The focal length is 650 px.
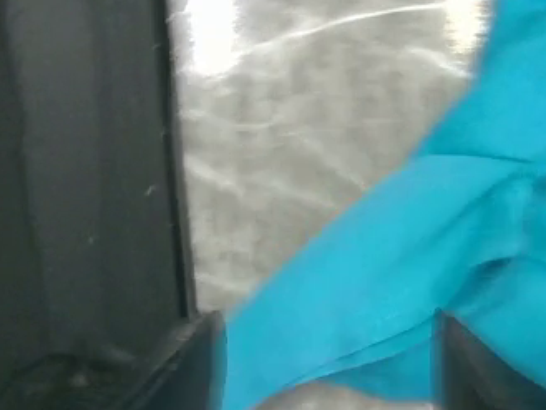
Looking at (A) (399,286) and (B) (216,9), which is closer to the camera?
(A) (399,286)

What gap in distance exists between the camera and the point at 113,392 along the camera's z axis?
9.9 centimetres

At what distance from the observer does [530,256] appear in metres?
0.268

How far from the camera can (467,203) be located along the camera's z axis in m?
0.256

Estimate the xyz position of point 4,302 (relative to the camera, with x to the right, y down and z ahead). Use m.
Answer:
(-0.124, 0.046, 0.316)

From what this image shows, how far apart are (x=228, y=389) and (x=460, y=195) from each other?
5.11 inches

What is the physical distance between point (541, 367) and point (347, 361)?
8.6 cm

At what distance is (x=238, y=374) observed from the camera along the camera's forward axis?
0.281 m

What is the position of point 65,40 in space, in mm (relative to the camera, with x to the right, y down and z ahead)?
(-90, -72, 304)

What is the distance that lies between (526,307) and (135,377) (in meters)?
0.207

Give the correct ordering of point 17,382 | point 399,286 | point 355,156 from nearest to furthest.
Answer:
point 399,286 → point 355,156 → point 17,382

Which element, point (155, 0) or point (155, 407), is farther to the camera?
point (155, 0)

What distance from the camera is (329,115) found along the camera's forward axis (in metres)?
0.294

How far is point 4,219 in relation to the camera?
0.313m

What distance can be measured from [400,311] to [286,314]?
0.048 meters

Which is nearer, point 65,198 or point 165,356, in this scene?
point 165,356

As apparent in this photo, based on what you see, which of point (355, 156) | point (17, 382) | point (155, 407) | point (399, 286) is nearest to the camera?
point (155, 407)

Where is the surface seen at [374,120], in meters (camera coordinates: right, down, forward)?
(0.046, -0.038, 0.292)

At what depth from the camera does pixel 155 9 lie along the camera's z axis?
0.301 metres

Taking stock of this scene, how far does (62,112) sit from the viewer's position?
0.306 meters

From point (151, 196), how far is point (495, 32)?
169mm

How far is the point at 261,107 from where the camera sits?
298 millimetres

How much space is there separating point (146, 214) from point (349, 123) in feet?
0.330
